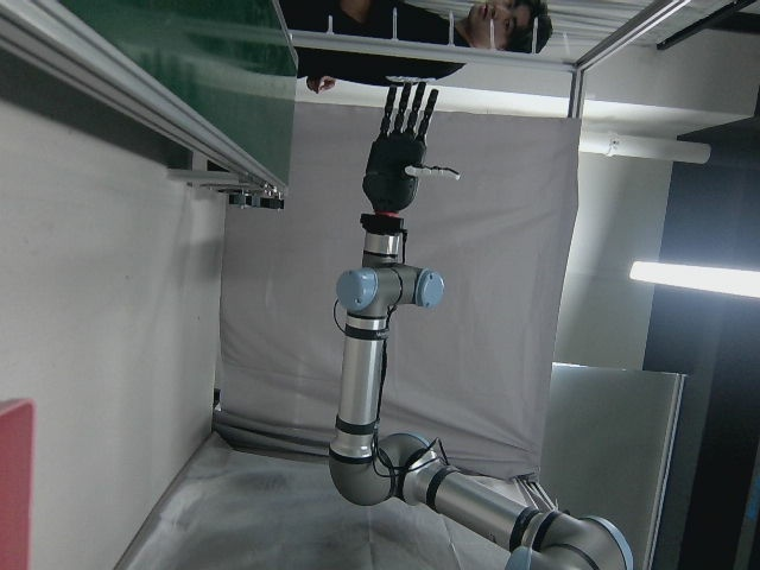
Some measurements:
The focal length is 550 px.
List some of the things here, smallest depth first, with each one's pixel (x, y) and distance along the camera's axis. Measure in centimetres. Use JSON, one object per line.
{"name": "pink plastic object", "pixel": [17, 417], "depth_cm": 44.2}
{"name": "white panel", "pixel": [109, 274], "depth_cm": 81.3}
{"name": "grey curtain", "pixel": [472, 372], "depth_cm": 153.6}
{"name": "white pipe", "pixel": [672, 154], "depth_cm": 330.8}

